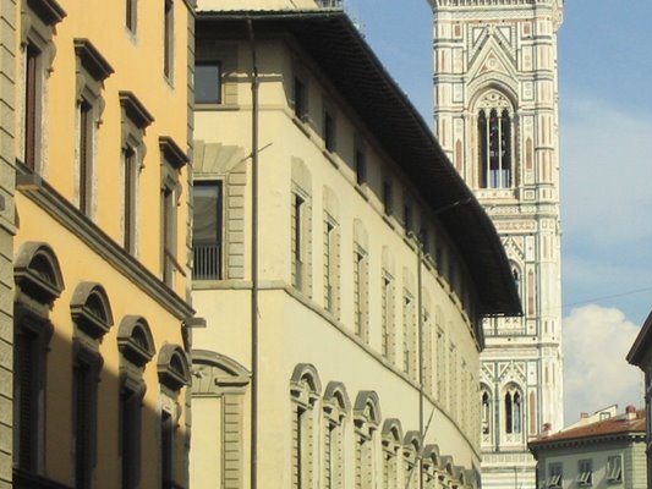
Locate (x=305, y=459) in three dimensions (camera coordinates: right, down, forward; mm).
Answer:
(-419, 4325, 46237)

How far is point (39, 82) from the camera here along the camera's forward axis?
27.0 metres

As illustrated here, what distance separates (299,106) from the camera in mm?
46801

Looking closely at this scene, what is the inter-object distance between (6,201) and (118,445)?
7.97m

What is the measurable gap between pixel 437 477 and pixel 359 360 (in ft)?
44.4

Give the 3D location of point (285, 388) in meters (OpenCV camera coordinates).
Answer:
(-0.79, 2.81, 44.86)

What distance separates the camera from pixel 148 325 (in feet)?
107

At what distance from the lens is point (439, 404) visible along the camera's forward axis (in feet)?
217

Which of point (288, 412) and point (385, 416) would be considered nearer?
point (288, 412)

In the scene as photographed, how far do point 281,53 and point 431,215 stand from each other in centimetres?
1861

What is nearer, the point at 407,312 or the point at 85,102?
the point at 85,102

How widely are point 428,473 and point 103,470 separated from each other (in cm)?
3409

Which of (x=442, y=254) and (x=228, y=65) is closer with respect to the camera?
(x=228, y=65)

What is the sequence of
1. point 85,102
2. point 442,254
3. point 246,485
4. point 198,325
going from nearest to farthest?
point 85,102 → point 198,325 → point 246,485 → point 442,254

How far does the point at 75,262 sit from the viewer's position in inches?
1122

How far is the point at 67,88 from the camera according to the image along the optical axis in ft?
92.8

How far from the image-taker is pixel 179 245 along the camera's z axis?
3513cm

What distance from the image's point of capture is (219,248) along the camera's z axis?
4531cm

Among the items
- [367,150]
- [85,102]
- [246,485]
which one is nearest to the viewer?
[85,102]

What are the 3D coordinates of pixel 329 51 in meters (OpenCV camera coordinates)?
(0.08, -4.01, 47.86)

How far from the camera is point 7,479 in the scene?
23732 millimetres

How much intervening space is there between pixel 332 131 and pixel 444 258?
60.9 ft

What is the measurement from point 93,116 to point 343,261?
2160cm
